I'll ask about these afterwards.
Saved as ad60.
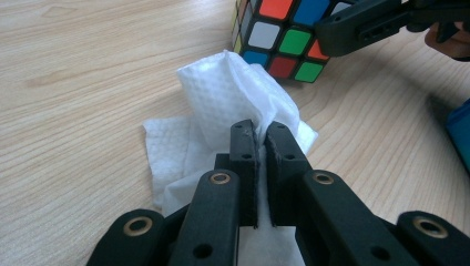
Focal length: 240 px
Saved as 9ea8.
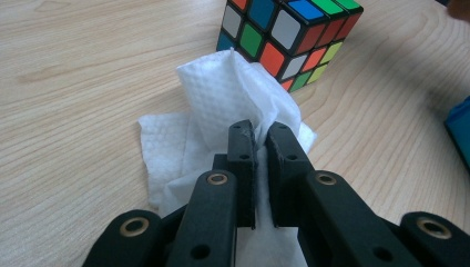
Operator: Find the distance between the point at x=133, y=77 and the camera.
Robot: 14.0 cm
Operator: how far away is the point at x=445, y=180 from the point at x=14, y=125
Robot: 24.4 cm
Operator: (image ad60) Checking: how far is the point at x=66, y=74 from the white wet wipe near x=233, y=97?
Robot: 10.3 cm
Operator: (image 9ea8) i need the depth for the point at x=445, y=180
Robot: 15.5 cm
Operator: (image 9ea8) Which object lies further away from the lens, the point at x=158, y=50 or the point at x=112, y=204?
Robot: the point at x=158, y=50
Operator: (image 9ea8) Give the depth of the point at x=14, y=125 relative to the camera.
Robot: 10.8 cm
